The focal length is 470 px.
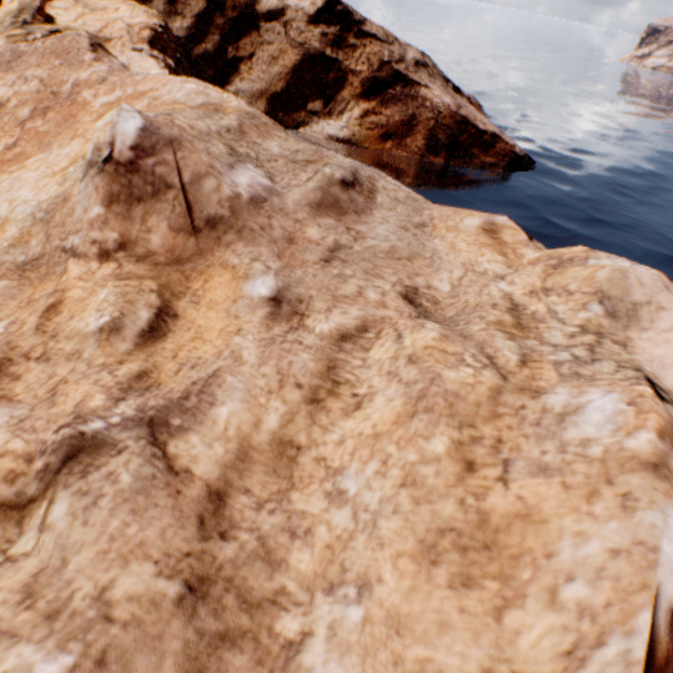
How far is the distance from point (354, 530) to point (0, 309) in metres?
9.27

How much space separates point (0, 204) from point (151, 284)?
621 cm

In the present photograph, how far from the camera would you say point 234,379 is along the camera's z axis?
902 centimetres

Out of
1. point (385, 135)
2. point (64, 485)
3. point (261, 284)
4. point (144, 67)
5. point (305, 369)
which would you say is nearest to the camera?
point (64, 485)

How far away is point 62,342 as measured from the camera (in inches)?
372

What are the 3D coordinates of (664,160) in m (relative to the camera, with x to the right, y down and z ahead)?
(36.46, -19.73, 53.09)

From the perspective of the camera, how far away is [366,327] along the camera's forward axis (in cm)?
1005

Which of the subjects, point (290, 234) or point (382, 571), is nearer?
point (382, 571)

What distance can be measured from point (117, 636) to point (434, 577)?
4.02 meters

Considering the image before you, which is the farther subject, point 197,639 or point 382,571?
point 382,571

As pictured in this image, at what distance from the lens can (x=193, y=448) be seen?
800 cm

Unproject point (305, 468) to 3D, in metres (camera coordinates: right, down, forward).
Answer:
(-0.55, 2.23, 8.19)

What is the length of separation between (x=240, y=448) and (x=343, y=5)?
40.6 m

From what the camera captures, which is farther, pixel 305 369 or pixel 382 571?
pixel 305 369

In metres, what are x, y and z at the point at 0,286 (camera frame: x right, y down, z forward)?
(-8.00, -1.21, 10.94)

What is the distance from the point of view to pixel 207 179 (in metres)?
10.9

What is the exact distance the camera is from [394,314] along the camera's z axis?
10404mm

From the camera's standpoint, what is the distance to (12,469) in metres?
7.57

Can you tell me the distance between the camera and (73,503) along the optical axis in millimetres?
6954

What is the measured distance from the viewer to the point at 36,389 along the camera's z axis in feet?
28.9

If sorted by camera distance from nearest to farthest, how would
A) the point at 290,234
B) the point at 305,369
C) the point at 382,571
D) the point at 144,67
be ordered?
the point at 382,571
the point at 305,369
the point at 290,234
the point at 144,67

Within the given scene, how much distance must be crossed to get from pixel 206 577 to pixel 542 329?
7.71 m

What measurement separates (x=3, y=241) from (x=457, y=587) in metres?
12.7
